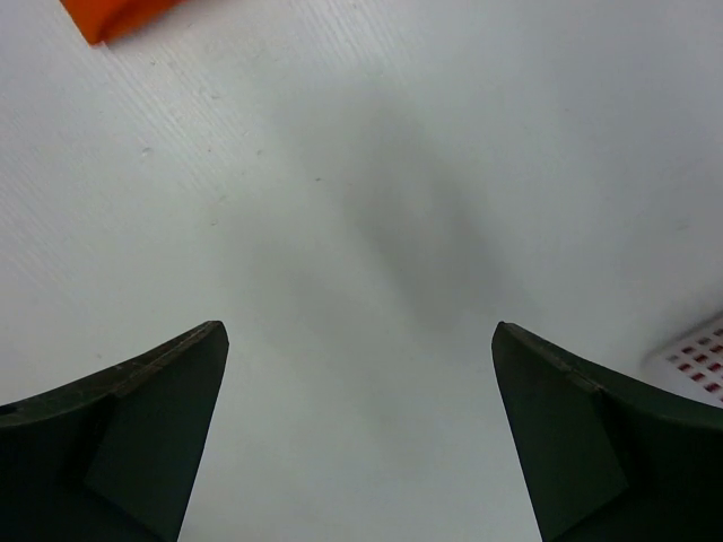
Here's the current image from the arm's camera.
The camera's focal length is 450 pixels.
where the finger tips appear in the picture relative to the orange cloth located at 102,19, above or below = Below.
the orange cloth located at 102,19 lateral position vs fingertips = Left 12.5 cm.
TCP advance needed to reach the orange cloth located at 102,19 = 14.9 cm.
